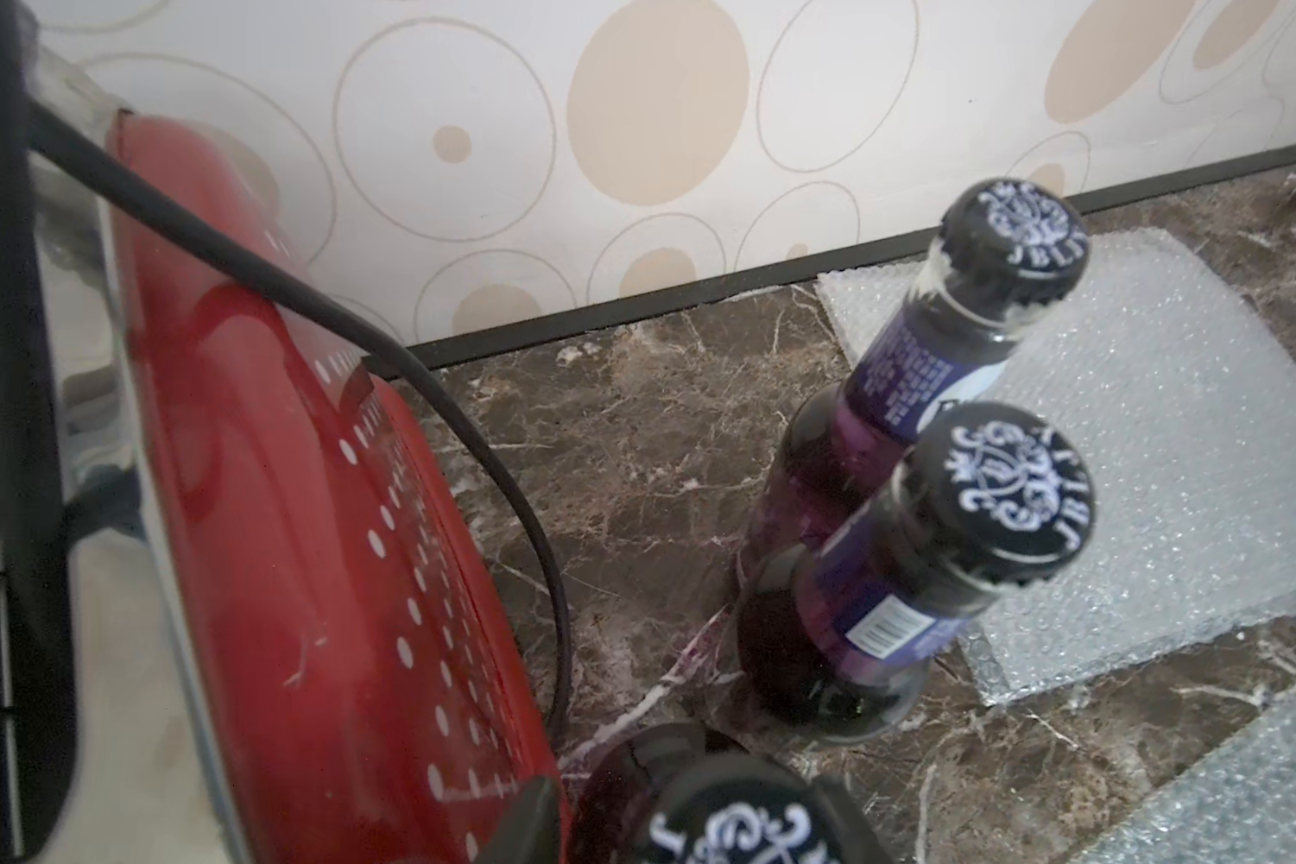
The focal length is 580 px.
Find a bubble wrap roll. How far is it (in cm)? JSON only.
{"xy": [1256, 519], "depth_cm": 33.4}
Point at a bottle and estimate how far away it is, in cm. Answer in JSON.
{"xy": [975, 523], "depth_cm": 8.2}
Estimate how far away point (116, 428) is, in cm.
9.6
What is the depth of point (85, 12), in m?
0.207
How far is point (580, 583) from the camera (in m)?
0.292
